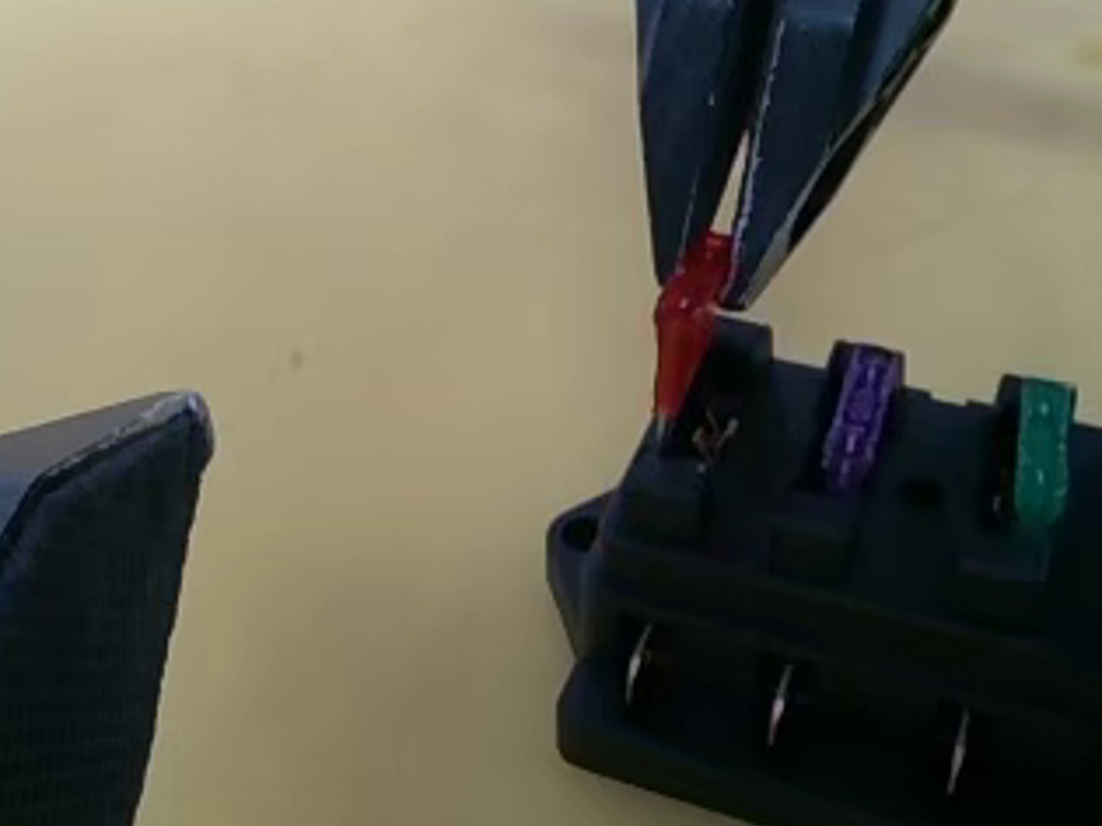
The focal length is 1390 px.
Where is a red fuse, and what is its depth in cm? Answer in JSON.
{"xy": [697, 285], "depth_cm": 15.1}
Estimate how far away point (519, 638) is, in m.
0.167
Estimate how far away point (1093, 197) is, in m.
0.233
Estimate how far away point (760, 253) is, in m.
0.151
